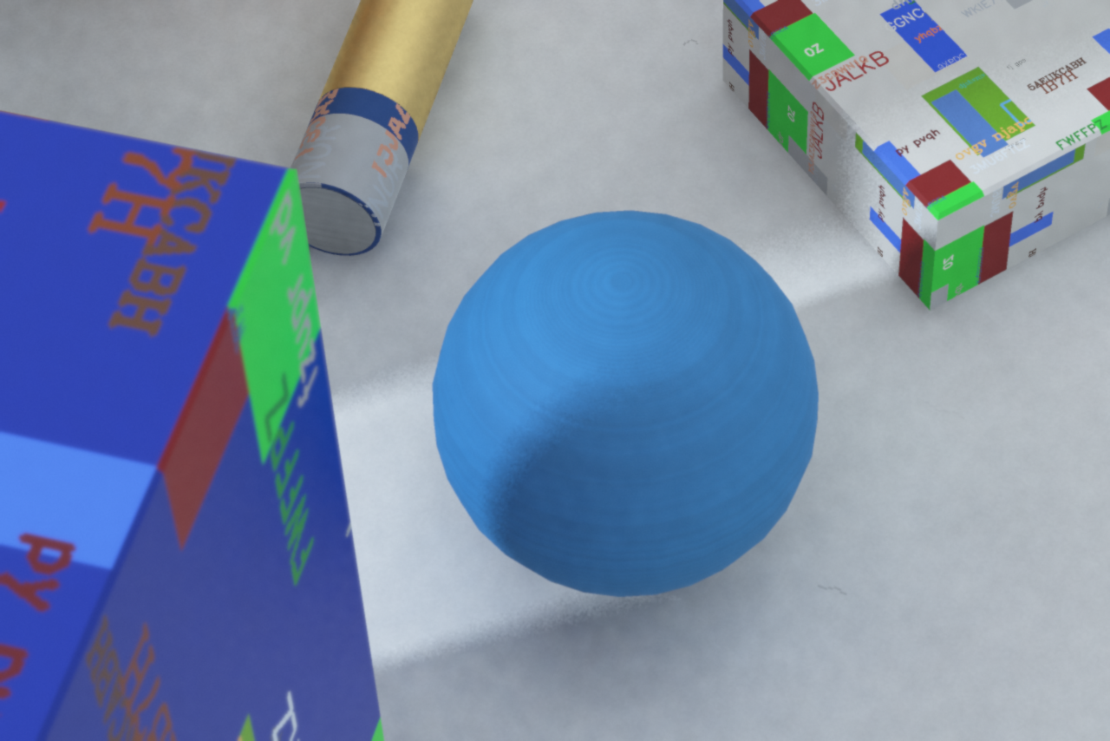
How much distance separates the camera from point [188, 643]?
approx. 0.408 m
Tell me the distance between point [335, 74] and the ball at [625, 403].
approx. 0.133 m
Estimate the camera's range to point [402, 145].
approx. 0.624 m
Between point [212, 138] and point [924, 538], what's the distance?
approx. 0.167 m
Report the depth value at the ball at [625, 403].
approx. 0.528 m
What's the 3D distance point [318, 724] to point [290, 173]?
approx. 0.104 m
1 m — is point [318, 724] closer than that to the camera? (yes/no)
yes
